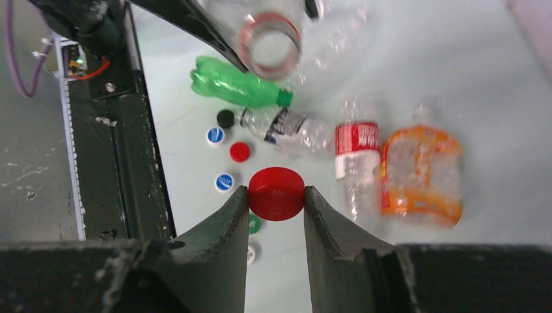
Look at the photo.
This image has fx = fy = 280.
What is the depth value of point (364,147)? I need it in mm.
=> 400 millimeters, roughly.
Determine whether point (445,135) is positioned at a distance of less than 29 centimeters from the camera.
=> No.
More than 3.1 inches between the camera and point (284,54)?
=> Yes.
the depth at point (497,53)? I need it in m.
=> That's 0.527 meters.
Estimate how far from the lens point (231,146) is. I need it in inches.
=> Close to 17.3 inches.
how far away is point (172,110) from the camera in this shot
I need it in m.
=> 0.460 meters.
